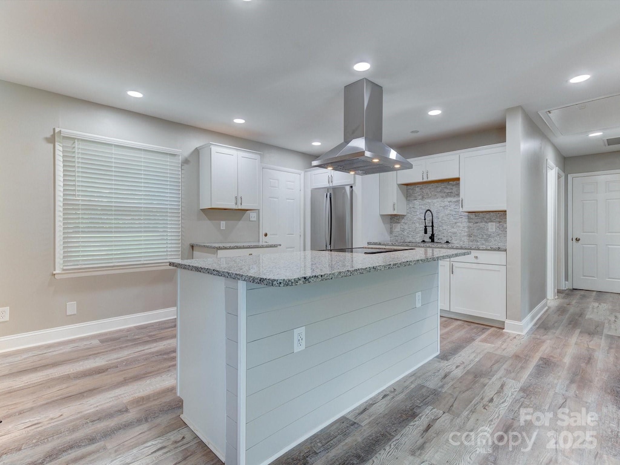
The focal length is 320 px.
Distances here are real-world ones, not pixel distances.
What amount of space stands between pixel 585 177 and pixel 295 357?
6.67 m

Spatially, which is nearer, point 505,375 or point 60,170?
point 505,375

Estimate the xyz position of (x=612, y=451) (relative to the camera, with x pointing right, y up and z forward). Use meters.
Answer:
(1.54, -1.11, 1.64)

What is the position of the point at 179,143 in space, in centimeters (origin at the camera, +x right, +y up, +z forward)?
(-166, 113, 410)

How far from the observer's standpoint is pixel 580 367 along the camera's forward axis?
2.62m

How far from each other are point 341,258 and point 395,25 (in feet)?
5.14

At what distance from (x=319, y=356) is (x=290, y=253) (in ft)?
3.12

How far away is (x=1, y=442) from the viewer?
1.71m

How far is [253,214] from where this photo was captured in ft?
16.0

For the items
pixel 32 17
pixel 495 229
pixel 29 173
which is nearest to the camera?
pixel 32 17

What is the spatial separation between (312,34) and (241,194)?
8.24 feet

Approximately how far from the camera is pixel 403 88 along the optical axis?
3.05 meters

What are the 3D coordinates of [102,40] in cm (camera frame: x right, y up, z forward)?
(-147, 136, 227)

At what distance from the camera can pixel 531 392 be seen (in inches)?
87.4

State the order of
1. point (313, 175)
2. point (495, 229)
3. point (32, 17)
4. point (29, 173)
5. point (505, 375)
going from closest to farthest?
point (32, 17)
point (505, 375)
point (29, 173)
point (495, 229)
point (313, 175)

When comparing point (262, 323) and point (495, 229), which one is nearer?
point (262, 323)

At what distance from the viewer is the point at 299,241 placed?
5.53m

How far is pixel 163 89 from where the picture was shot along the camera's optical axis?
3.08 metres

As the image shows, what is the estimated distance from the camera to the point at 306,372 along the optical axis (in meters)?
1.75

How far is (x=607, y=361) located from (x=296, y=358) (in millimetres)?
2819

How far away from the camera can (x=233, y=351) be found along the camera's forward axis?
149cm

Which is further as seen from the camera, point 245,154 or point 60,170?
point 245,154

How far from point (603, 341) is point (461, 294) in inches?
53.0
